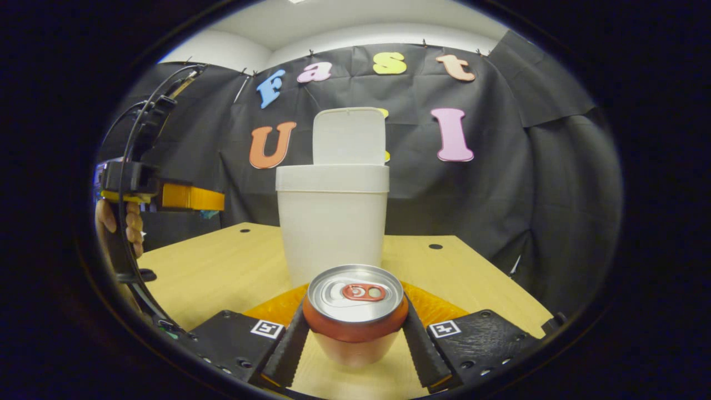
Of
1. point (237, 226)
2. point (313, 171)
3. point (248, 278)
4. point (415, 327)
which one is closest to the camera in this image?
point (415, 327)

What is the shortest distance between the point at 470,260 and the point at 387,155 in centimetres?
56.7

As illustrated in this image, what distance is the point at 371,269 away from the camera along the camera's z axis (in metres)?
0.117

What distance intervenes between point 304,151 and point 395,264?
0.707 metres

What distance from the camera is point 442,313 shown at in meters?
0.079

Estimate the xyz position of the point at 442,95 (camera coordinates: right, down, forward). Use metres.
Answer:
(0.407, -0.609, 0.615)

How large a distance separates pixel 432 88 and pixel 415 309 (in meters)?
0.973

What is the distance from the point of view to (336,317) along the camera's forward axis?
0.077 meters

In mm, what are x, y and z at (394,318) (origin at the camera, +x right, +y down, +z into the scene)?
(21, 73, 82)

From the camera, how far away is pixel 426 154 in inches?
26.39

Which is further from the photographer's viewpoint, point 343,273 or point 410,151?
point 410,151

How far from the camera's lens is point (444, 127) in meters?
0.628

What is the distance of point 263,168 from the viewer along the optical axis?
0.855 m

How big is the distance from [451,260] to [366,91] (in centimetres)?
92.3

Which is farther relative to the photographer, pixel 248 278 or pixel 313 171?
pixel 248 278

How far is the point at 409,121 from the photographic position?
2.240 ft

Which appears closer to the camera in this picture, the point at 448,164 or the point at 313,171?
the point at 313,171

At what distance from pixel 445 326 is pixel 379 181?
22.9cm

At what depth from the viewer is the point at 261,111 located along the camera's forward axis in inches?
33.49

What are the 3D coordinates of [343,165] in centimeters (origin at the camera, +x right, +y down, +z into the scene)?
(-2.1, -7.0, 25.4)

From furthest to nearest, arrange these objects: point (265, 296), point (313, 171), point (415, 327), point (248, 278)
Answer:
point (248, 278) > point (265, 296) > point (313, 171) > point (415, 327)

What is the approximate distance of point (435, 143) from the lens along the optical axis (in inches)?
25.62

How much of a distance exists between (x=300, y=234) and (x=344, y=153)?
0.257 meters
